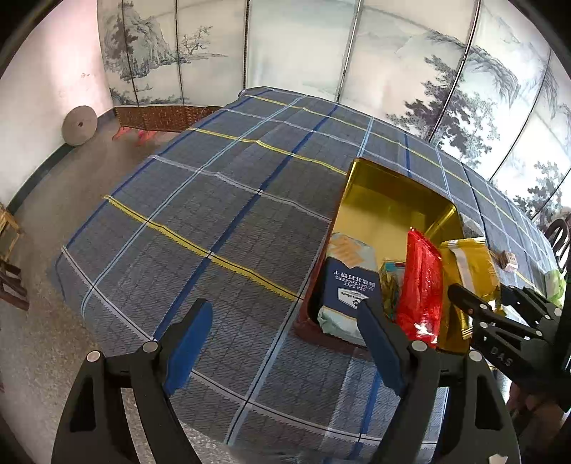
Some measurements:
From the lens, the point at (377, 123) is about 488 mm away.
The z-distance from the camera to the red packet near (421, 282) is 154 mm.
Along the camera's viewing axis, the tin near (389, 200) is 302 mm out.
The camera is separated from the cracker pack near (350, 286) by 163 mm.
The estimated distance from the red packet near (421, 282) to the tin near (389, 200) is 182 mm.
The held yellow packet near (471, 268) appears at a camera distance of 155 mm.
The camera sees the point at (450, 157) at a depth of 467 mm.
